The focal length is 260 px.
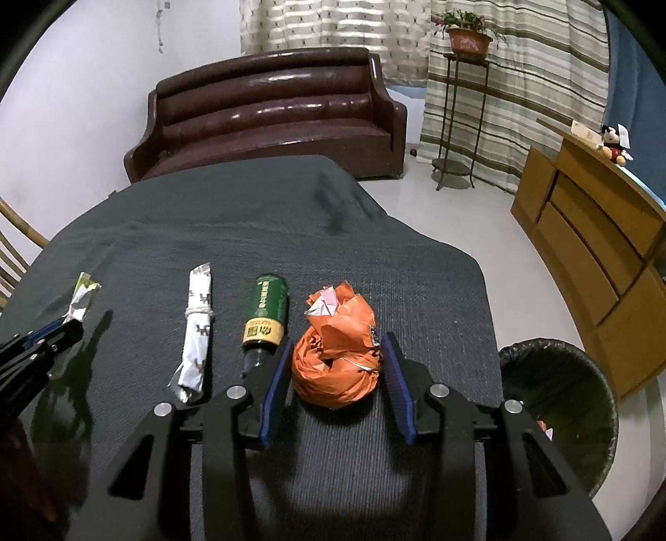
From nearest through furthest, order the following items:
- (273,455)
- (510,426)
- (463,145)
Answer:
(510,426) < (273,455) < (463,145)

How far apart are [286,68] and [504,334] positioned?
213.4 centimetres

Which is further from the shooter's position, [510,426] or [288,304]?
[288,304]

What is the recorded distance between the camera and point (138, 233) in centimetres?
24.0

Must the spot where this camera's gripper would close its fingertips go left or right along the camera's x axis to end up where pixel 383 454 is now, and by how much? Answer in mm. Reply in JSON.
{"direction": "right", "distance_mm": 21}

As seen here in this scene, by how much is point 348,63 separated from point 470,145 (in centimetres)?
110.4

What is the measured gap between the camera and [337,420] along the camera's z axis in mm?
115

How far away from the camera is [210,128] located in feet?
4.79

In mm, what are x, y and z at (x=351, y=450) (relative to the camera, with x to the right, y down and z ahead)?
(7, 83, 104)

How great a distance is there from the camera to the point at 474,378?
0.408 feet

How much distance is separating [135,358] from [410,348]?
18.9 cm

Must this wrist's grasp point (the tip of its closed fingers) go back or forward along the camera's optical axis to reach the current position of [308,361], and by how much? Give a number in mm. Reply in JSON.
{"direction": "back", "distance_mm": 31}

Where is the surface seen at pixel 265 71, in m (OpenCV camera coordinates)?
(-0.539, -1.561, 1.381)

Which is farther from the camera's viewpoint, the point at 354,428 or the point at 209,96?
the point at 209,96

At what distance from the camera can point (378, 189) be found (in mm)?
1511

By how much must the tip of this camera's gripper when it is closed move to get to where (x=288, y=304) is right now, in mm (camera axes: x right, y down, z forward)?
(-34, -20, 39)

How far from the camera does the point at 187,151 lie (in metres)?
1.36

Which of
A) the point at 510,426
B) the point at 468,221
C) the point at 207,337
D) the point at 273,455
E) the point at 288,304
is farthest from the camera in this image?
the point at 468,221

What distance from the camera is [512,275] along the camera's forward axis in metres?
0.97

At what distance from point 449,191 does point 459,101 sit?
0.71 m

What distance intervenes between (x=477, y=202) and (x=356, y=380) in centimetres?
168.4

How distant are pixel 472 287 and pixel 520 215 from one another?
1507 millimetres

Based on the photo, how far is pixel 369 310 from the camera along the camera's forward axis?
117 millimetres

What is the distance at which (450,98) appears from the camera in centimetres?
133.1

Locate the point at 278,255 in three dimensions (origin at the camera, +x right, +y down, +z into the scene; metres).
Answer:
(-0.047, -0.020, 0.202)

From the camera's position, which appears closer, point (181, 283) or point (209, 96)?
point (181, 283)

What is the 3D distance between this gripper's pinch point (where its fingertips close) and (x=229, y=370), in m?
0.07
